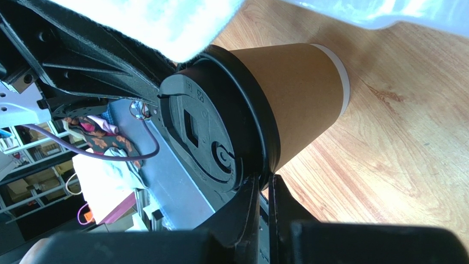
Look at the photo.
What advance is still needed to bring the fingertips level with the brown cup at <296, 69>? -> Approximately 1.9 in.
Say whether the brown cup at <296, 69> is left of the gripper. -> no
